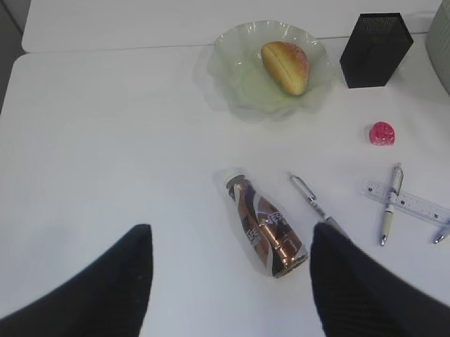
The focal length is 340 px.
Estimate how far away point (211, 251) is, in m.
0.491
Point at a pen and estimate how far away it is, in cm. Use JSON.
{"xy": [397, 172], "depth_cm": 54.9}
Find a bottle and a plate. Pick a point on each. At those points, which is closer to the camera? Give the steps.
Bottle: at (269, 233), depth ≈ 45.0 cm
Plate: at (236, 68), depth ≈ 64.9 cm
Compare the depths: 45.0 < 64.9
Closer: bottle
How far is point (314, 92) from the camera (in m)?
0.585
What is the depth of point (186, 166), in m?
0.556
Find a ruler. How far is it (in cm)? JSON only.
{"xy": [406, 203], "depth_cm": 52.7}
